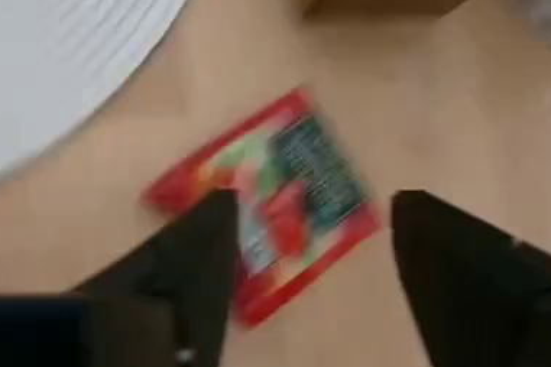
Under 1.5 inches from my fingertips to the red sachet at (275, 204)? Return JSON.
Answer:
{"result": false}
